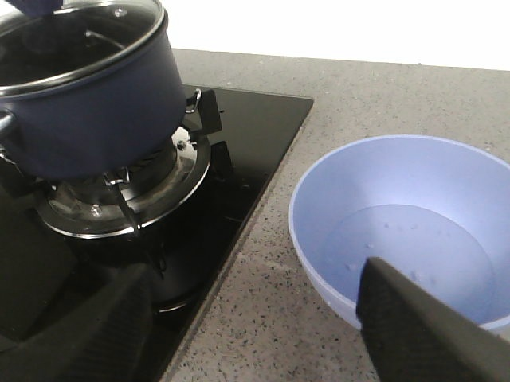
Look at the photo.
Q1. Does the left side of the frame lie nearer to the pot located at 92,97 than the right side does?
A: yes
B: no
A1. A

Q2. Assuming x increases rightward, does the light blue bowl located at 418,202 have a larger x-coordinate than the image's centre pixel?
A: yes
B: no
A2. A

